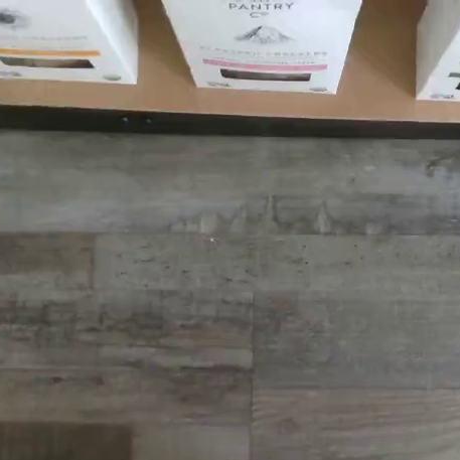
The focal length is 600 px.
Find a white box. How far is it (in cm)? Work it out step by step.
Position in the image: (242, 44)
Endpoints: (181, 46), (347, 46)
Apparent size = 347 - 181 = 166 px
Actual size ~ 11.8 cm
Depth = focal length * actual size / apparent size = 600 * 11.8 / 166 = 42.7 cm
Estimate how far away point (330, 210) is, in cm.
58.4
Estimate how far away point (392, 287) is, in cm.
57.8
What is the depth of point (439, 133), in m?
0.570
